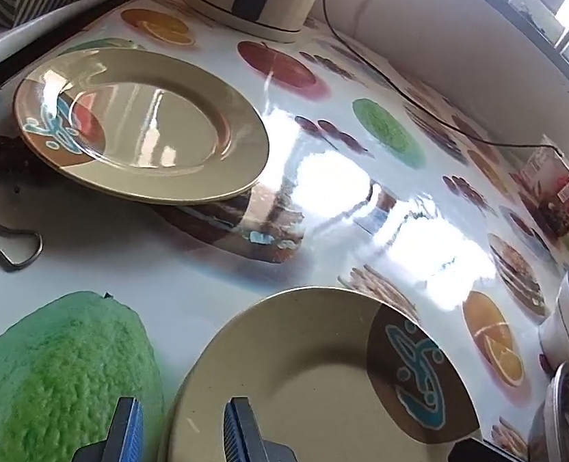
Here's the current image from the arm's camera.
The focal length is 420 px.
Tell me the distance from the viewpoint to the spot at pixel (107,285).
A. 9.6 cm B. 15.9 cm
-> B
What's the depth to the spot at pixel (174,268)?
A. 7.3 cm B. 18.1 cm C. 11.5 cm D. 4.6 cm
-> B
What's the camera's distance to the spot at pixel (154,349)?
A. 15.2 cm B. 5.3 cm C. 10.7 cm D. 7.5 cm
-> A
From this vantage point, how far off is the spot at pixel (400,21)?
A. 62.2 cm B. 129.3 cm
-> A
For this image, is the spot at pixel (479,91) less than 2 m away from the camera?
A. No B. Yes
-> B
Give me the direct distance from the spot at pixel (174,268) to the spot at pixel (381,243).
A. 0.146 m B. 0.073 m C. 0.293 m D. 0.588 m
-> A
